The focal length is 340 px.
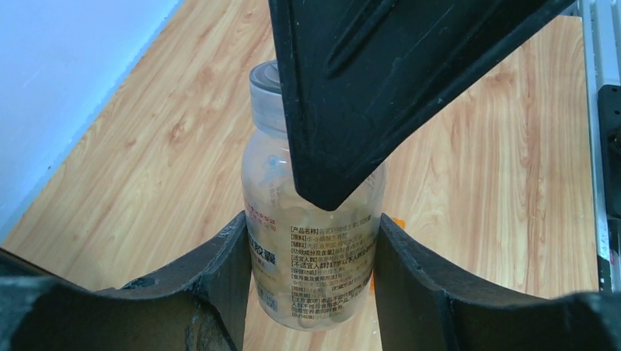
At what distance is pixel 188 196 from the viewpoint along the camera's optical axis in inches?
17.73

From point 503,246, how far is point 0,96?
648 millimetres

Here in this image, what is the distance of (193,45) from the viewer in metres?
0.604

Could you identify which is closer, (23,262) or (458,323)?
(458,323)

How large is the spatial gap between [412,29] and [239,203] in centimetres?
39.2

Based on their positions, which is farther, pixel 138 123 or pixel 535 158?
pixel 138 123

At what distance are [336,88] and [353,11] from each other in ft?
0.052

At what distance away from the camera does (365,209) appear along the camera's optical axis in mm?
107

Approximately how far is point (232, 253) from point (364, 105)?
0.189 feet

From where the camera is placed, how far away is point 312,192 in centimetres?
9.0

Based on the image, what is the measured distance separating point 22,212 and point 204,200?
0.886 feet

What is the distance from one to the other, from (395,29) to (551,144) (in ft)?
1.514

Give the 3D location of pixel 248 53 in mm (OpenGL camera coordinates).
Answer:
(-105, 207, -575)

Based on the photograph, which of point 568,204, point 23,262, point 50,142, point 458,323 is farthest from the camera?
point 50,142

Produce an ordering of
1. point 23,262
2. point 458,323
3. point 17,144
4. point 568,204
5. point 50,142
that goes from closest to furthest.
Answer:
point 458,323
point 23,262
point 568,204
point 17,144
point 50,142

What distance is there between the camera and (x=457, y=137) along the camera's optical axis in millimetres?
446

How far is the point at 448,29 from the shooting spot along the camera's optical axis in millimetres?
65

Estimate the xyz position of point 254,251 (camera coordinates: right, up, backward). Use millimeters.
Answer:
(-20, -27, -120)

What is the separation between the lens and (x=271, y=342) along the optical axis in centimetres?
35.0

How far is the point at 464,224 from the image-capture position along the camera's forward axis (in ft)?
1.267

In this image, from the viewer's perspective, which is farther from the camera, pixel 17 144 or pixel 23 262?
pixel 17 144

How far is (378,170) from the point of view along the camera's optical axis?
10.9cm

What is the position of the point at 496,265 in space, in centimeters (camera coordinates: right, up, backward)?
(20.3, -9.9, -35.9)
